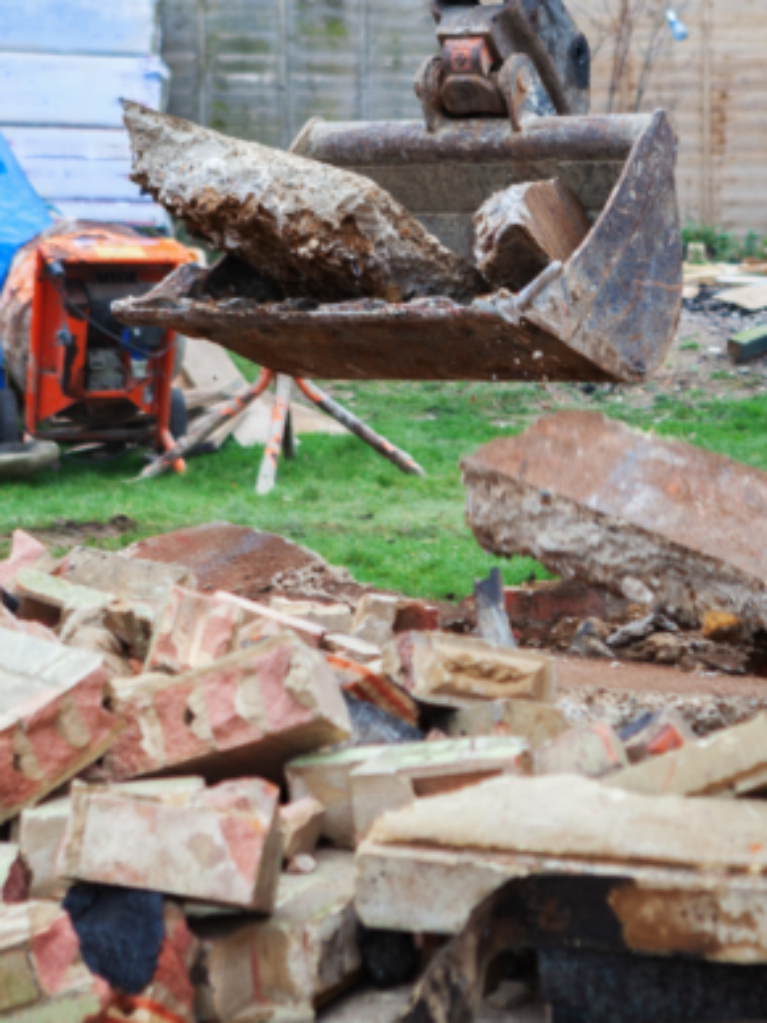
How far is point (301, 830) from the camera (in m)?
8.109
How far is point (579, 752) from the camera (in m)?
8.352
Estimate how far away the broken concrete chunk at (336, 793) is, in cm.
833.6
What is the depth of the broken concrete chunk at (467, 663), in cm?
967.2
